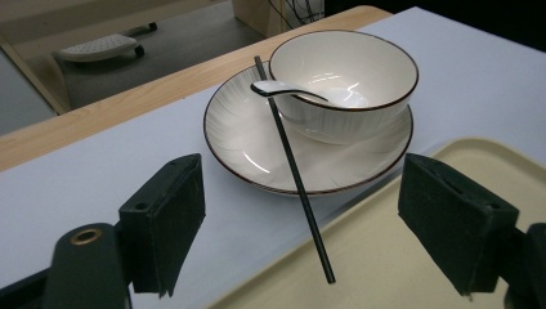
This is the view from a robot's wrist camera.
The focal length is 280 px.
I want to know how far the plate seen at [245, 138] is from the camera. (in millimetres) 260
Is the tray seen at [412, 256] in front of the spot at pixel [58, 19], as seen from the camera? Yep.
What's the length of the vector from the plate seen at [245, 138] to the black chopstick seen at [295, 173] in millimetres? 83
